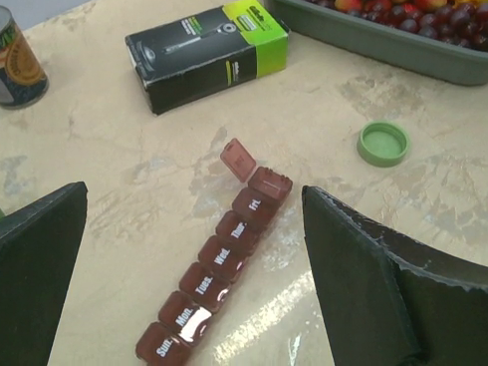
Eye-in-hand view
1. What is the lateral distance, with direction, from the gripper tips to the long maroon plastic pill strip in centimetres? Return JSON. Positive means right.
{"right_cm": -2.9}
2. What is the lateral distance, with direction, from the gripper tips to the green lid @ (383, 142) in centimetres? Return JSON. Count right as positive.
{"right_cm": 19.2}
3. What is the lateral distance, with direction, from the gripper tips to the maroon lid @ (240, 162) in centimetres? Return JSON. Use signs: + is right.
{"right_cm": 3.5}
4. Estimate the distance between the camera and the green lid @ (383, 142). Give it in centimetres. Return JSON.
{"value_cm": 41.7}
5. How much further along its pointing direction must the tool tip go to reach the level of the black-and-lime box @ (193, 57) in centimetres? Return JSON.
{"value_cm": 28.7}
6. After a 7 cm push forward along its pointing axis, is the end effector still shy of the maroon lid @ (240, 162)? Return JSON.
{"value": true}
